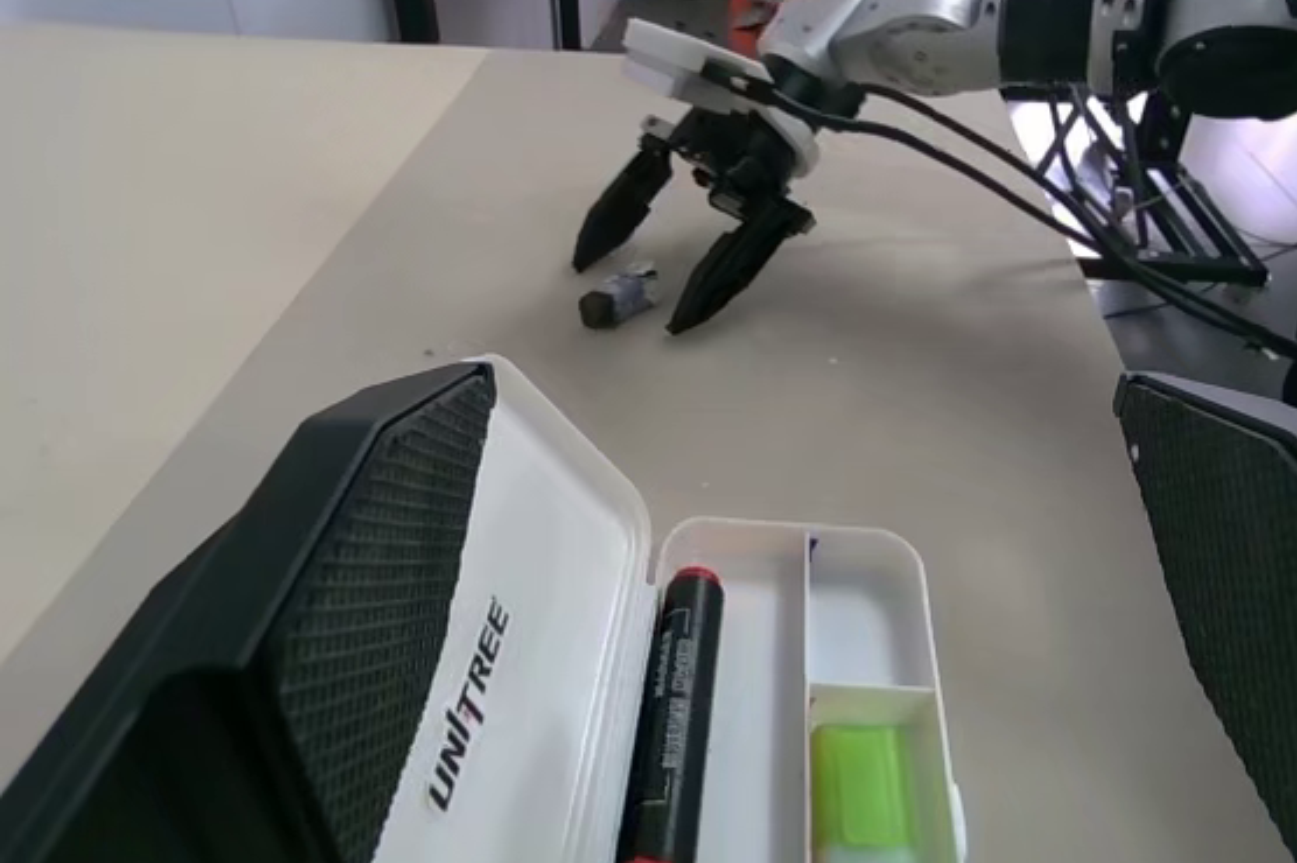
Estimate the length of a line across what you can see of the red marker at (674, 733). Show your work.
Real size ≈ 1.7 cm
Edge pixels: (640, 730), (707, 737)
Size in the image = sqrt((707 - 640)^2 + (737 - 730)^2) = 67 px
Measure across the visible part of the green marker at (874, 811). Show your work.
Real size ≈ 2.5 cm
Edge pixels: (812, 811), (910, 811)
Size in the image = 910 - 812 = 98 px
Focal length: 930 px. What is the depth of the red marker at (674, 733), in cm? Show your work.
Depth = focal length * real size / size in the image = 930 * 1.7 / 67 = 23.6 cm
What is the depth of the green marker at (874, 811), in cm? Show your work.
Depth = focal length * real size / size in the image = 930 * 2.5 / 98 = 23.7 cm
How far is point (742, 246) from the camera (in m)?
0.414
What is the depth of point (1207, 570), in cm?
8.4
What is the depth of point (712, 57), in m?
0.418
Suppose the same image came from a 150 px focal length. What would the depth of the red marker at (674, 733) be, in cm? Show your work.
Depth = focal length * real size / size in the image = 150 * 1.7 / 67 = 3.8 cm
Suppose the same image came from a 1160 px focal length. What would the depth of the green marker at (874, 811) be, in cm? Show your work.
Depth = focal length * real size / size in the image = 1160 * 2.5 / 98 = 29.6 cm
